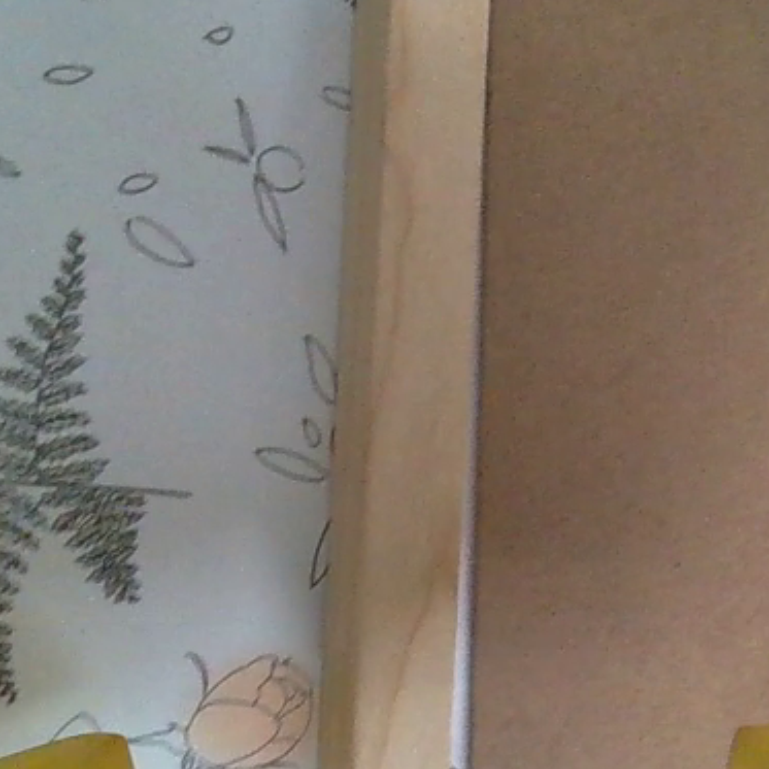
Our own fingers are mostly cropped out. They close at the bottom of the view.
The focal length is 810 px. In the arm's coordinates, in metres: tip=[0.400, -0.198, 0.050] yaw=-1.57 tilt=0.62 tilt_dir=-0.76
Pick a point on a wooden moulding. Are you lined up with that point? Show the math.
Wooden moulding: at (419, 40)
Spot straight below the gripper: (356, 711)
Gap right in the picture ≈ 0.006 m
Gap up in the picture ≈ 0.092 m
Picture right, in the arm's axes = (cos(yaw), sin(yaw)) = (cos(-1.57), sin(-1.57)) = (0.001, -1.000)
Picture up, in the arm's axes = (-sin(yaw), cos(yaw)) = (1.000, 0.001)
Move = gap right · picture right + gap up · picture up = 0.006 · (0.001, -1.000) + 0.092 · (1.000, 0.001) = (0.092, -0.006) m
Goal = tip + move = (0.400, -0.198) + (0.092, -0.006) = (0.492, -0.204) m
Distance to move = √(0.092² + (-0.006)²) = 0.092 m
Lined up (within 0.02 m)? 0.092 ≥ 0.02, so no
